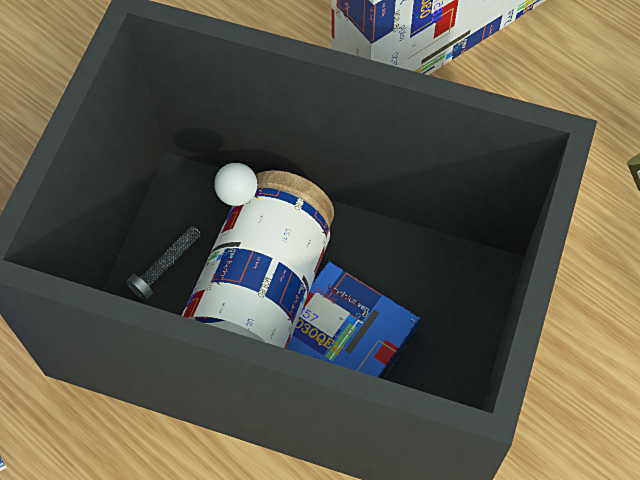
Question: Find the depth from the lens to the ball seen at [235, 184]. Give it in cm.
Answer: Around 69.5 cm

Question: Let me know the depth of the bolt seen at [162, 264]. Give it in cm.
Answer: Around 76.2 cm

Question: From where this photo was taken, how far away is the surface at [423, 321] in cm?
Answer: Around 75.4 cm

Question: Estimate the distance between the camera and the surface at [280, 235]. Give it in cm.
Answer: Around 69.5 cm

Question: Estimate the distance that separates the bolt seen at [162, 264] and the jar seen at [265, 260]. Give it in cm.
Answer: Around 11.0 cm

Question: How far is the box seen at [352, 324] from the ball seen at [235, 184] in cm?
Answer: Around 12.2 cm

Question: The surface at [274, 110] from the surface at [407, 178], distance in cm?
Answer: Around 10.0 cm

